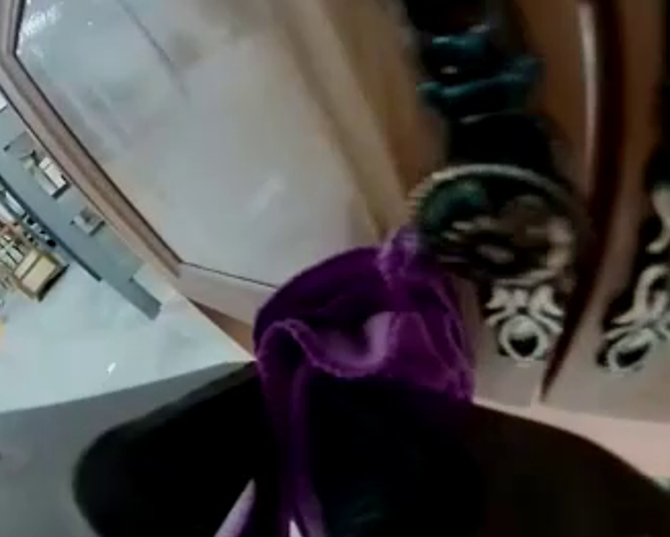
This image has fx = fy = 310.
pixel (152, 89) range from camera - 0.08 metres
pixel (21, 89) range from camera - 0.11 metres
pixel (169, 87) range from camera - 0.08 metres
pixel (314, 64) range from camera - 0.06 metres
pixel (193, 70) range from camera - 0.07 metres
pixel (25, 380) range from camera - 1.03 metres
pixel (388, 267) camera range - 0.10 metres
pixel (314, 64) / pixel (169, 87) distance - 0.06 metres
